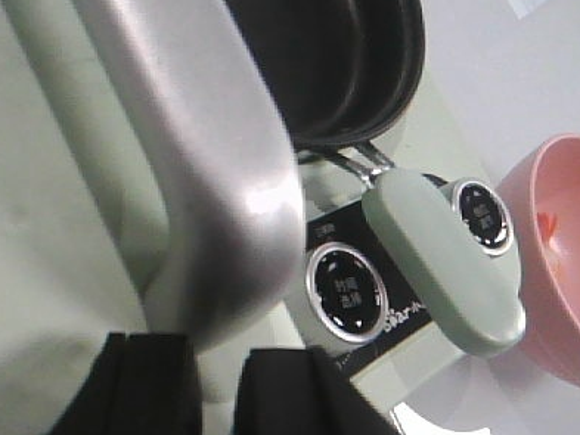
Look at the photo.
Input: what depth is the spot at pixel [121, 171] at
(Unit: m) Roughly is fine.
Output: About 0.13 m from the camera.
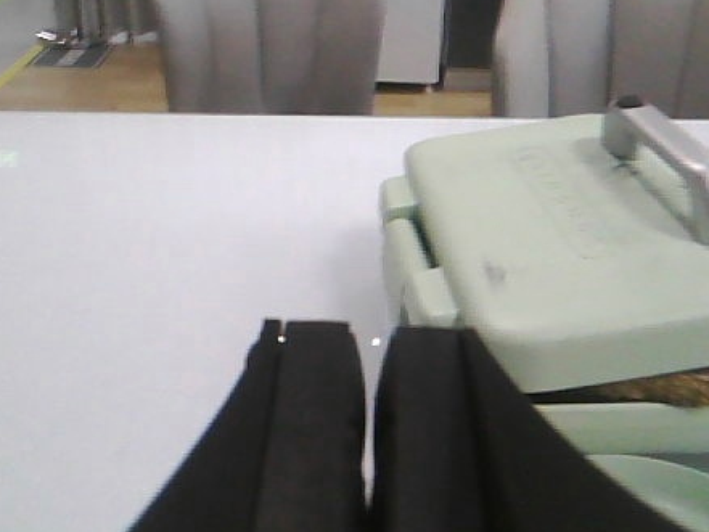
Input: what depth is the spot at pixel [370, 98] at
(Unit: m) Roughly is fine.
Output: About 1.73 m from the camera.
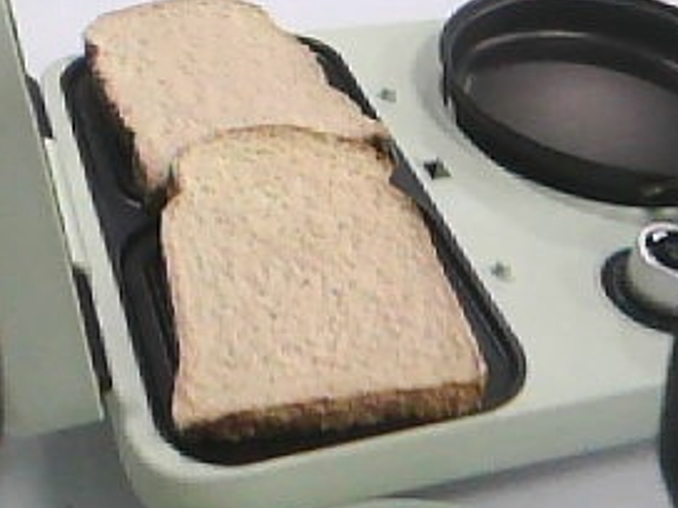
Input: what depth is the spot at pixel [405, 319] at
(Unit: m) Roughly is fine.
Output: About 0.44 m from the camera.
